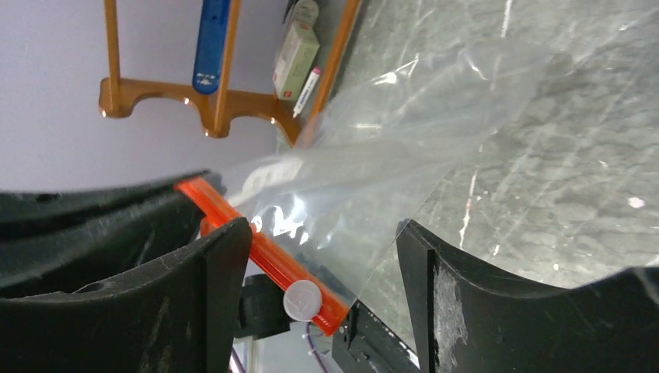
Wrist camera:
**Give me the depth of pixel (472, 186). Report lengths in m. Just the number.**
0.310

**depth of pixel (462, 172)
Report lengths in m. Just the number.**
0.318

**Please report the distance between the lens and pixel (24, 132). Report lengths in m. Just the number.**
0.546

**Distance from camera to pixel (399, 287): does it exceed 0.7 metres? Yes or no?**
No

**what depth is pixel (169, 287) at
Report lengths in m. Just the number.**
0.078

**how far away is pixel (462, 172) from pixel (169, 287)
Report lengths in m. Just the number.**
0.290

**Tell me the distance between the camera and pixel (643, 226). Report lengths in m. Just the number.**
0.205

**Tell me the distance from the viewpoint to pixel (98, 55). Report lengths in m. Just the number.**
0.558

